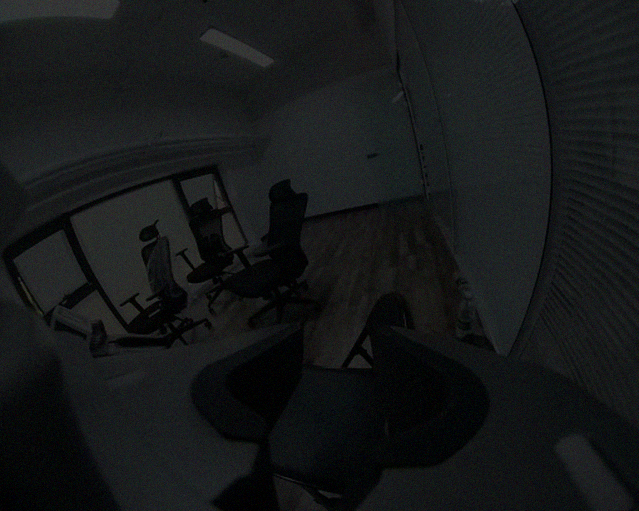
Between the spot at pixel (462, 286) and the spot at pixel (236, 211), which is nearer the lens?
The spot at pixel (462, 286)
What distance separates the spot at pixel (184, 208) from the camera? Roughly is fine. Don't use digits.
Two hundred fifty-nine centimetres
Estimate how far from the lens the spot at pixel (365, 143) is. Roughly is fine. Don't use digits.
Two hundred seventy-nine centimetres
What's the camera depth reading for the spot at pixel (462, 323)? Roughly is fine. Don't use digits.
Eighty-one centimetres
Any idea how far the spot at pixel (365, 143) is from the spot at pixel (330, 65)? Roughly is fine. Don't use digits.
One hundred fifty-four centimetres
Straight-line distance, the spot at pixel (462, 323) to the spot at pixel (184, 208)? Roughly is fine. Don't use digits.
Three hundred fifty-one centimetres
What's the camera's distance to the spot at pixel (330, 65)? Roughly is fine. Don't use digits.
Two hundred twenty-nine centimetres
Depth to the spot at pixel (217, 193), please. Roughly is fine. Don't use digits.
Three hundred seventeen centimetres
